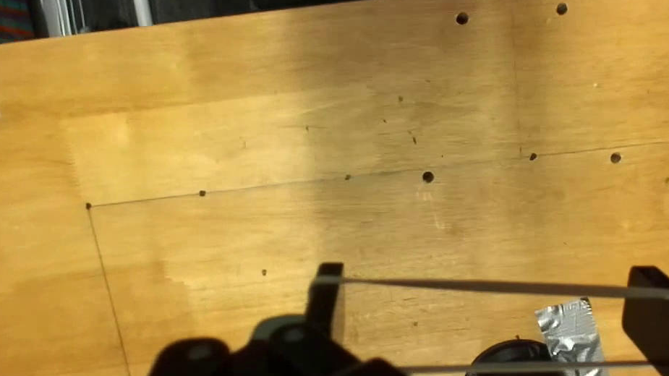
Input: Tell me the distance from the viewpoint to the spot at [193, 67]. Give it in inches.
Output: 18.2 inches
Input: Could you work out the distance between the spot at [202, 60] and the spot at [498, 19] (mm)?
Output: 246 millimetres
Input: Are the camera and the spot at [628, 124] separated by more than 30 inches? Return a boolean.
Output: False
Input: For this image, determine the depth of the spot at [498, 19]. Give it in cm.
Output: 42.7 centimetres
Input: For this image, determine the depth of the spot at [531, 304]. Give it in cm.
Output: 45.9 centimetres
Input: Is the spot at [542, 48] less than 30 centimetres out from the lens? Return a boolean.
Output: False
